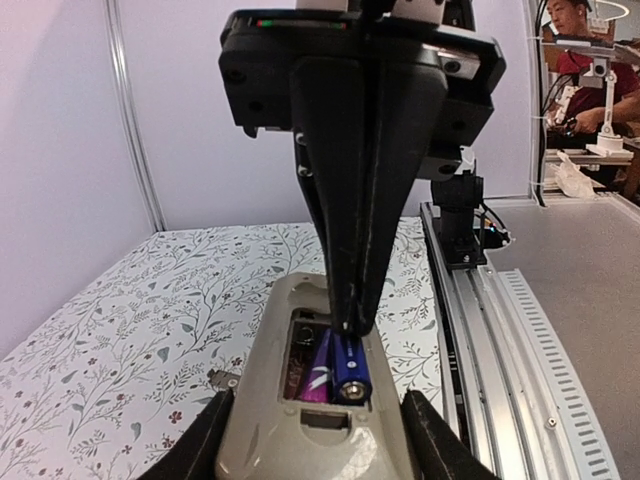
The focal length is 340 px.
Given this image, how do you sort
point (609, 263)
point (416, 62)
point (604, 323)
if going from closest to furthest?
point (416, 62)
point (604, 323)
point (609, 263)

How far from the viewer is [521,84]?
2.044ft

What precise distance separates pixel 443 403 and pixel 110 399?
0.388 m

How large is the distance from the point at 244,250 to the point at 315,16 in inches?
24.52

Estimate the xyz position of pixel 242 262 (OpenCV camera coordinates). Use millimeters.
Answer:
(-144, 52, 646)

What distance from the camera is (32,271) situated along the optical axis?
1.693ft

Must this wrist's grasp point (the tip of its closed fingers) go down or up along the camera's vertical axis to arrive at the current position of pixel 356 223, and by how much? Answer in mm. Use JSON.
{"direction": "up", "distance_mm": 55}

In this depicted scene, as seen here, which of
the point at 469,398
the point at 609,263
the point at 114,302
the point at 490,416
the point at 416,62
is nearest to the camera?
the point at 416,62

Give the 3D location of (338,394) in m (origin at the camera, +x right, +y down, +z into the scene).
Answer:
(0.006, 0.042, 0.083)

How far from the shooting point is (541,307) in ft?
1.247

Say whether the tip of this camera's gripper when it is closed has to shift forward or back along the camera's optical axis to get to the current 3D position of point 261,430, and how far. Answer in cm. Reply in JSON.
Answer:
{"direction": "back", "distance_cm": 2.5}

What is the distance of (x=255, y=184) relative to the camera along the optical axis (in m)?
0.838

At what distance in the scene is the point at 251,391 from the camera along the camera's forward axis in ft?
0.274

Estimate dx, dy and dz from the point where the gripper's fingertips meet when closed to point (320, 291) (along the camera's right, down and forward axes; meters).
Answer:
(0.001, -0.029, 0.047)

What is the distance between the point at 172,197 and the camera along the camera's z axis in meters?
0.904

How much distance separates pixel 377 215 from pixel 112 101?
0.941 meters

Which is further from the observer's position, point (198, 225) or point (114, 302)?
point (198, 225)

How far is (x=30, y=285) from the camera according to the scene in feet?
1.667

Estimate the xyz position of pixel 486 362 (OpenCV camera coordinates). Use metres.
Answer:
(0.185, 0.139, 0.325)

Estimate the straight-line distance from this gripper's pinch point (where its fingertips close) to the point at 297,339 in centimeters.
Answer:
2.7

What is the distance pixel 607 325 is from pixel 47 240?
3.187 feet

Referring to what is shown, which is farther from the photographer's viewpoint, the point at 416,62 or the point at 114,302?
the point at 114,302

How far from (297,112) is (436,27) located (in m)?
0.059

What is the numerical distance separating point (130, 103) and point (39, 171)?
1.157ft

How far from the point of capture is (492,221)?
63.2 centimetres

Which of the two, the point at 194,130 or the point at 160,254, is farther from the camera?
the point at 194,130

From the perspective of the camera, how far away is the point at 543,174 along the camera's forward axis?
680 mm
